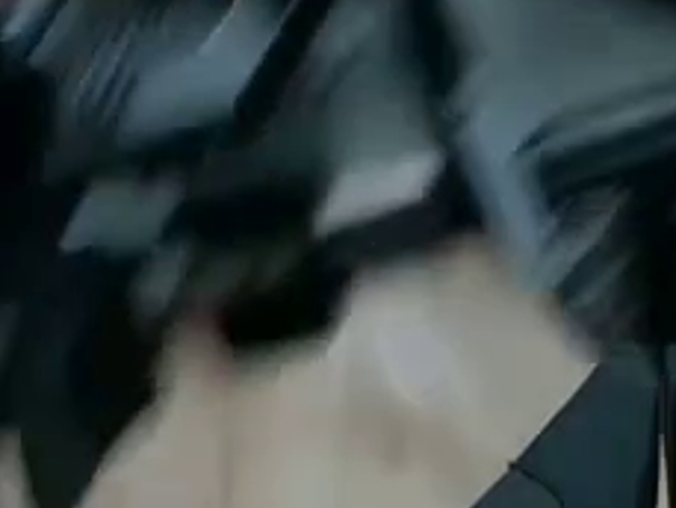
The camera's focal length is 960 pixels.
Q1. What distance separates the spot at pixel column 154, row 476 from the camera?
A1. Approx. 18.6 inches.

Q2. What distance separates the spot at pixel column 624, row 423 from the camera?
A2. Approx. 3.2 inches.

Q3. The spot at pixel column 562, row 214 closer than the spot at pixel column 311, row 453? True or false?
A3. False.

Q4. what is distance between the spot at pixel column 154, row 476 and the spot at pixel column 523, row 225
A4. Approx. 10.0 inches.

